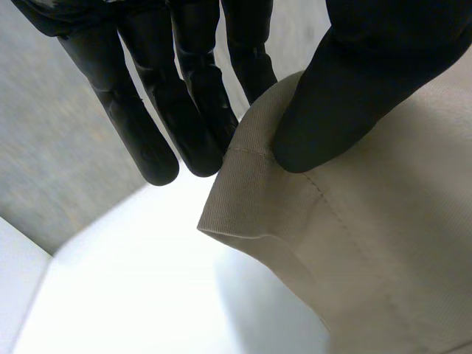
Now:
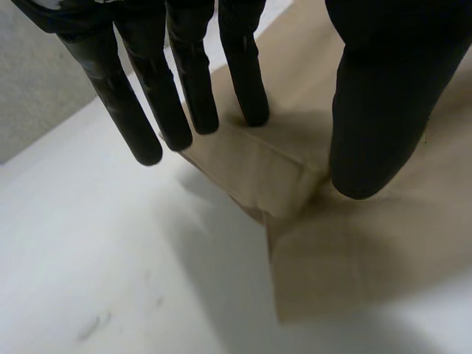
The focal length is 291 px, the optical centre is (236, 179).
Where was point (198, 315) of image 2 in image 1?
out of view
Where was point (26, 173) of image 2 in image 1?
[114, 243]
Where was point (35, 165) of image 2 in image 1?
[123, 235]
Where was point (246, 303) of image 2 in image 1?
out of view
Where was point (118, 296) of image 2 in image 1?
out of view
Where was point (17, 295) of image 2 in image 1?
out of view
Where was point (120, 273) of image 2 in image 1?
out of view
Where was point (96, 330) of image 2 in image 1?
out of view
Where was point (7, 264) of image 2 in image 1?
out of view
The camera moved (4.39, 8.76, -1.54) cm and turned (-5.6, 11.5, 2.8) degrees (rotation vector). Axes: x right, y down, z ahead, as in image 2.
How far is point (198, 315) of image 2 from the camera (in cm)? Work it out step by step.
In image 1: out of view, so can't triangulate
Depth ≈ 16.3 cm
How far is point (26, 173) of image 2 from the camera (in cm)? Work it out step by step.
In image 1: (114, 243)
Lens distortion: small
Corrected for the turn = (114, 243) rotated by (5.6, -11.5, -2.8) degrees = (44, 227)
Disparity in y = 227 - 173 = 54 px
Pixels from centre = 227 - 179 = 48 px
Depth = (focal length · move down - pixels from centre · move ahead) / disparity = (291 · 8.76 - 48 · (-1.54)) / 54 = (2549.16 - (-73.92)) / 54 = 2623.08 / 54 = 48.6 cm
